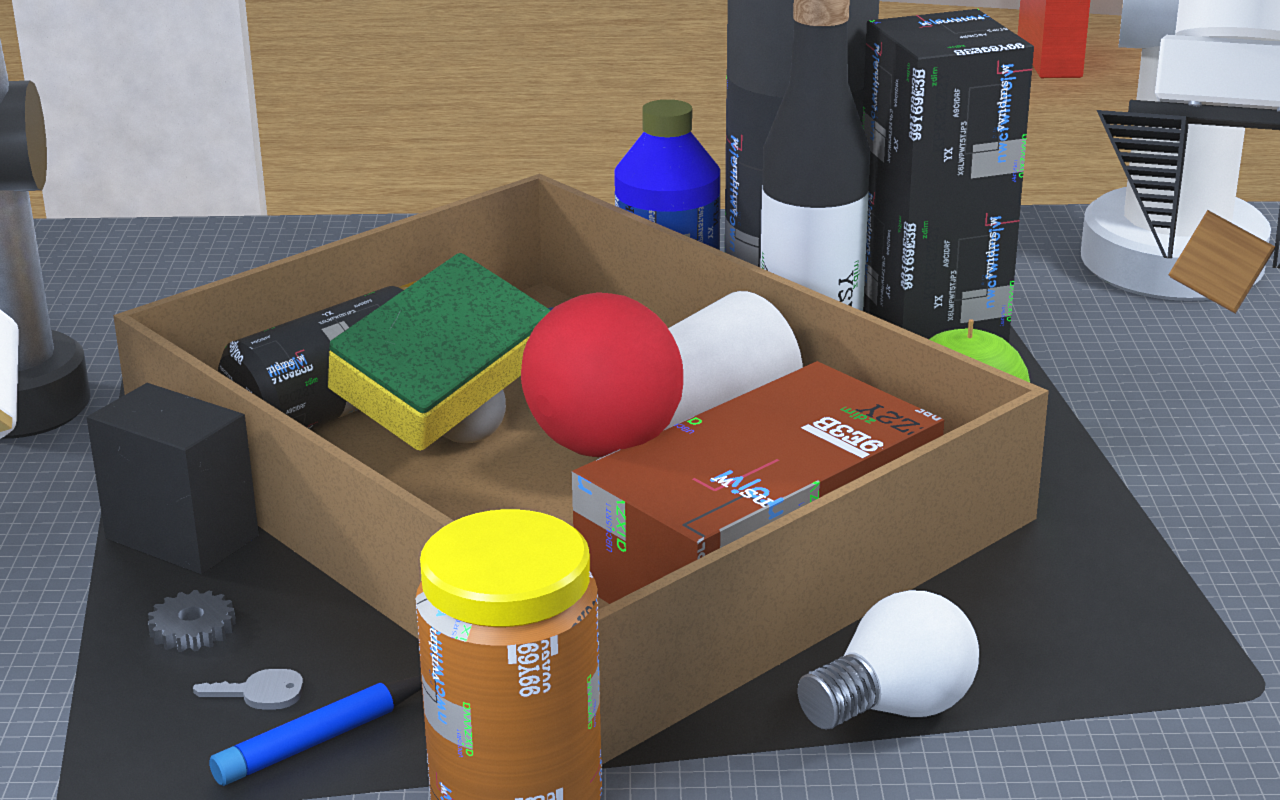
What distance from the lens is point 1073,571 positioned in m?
1.010

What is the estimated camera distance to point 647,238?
3.975 ft

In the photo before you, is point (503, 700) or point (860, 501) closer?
point (503, 700)

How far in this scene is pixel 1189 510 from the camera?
41.74 inches

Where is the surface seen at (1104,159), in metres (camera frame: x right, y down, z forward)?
(0.824, -0.427, 3.614)

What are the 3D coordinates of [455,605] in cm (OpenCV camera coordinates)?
(-7.0, 7.9, 77.8)

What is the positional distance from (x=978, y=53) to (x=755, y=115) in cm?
14.2

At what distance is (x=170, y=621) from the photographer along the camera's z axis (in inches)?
37.96

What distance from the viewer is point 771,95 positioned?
1169mm

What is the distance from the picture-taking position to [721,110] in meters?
3.853

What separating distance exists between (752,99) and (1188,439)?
31.3 centimetres

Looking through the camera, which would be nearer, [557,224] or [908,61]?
[908,61]

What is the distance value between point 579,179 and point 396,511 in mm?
2651

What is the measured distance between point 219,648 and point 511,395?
275mm

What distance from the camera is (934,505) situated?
985 millimetres

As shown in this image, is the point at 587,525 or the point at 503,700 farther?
the point at 587,525

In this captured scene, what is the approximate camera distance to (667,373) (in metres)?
0.977
